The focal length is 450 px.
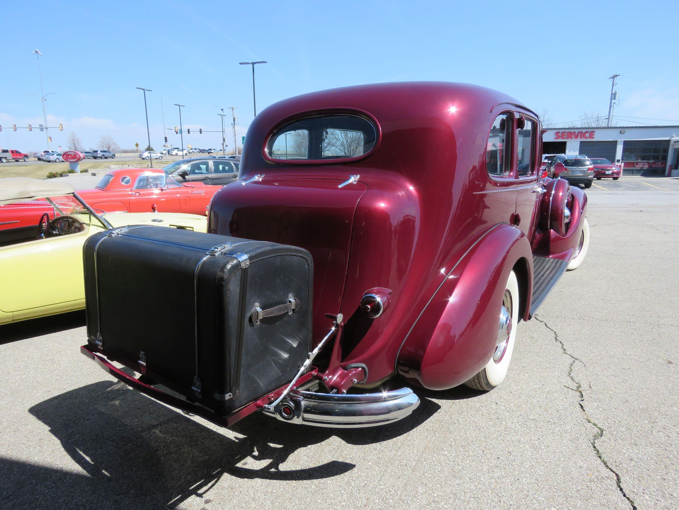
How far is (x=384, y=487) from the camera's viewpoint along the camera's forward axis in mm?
2242

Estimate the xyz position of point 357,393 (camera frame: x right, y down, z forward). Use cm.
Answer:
(10, 80, 258)

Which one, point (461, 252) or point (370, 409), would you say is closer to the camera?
point (370, 409)

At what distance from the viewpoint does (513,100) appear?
3.52 meters

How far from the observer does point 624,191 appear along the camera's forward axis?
2041 centimetres

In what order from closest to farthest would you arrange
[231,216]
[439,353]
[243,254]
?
[243,254]
[439,353]
[231,216]

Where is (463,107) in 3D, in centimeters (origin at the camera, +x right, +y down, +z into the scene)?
(78, -92, 279)

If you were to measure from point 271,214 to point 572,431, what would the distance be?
2.20 metres

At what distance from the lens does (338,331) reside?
2.34 metres

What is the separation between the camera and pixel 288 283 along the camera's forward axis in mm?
2068

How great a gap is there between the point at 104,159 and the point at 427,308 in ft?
245

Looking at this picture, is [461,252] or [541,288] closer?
[461,252]

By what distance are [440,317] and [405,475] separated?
840 millimetres

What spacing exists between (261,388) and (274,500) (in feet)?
1.98

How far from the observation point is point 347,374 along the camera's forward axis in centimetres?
234

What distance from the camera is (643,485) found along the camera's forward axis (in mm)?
2199

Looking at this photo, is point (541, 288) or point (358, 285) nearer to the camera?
point (358, 285)

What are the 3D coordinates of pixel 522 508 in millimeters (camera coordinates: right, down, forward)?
(853, 1180, 2076)

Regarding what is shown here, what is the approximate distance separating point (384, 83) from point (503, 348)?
2.06 metres

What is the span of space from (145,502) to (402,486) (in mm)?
1252

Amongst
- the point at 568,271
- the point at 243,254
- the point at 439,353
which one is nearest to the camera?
the point at 243,254

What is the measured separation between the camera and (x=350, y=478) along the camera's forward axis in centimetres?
231

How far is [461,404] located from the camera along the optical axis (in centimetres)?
301
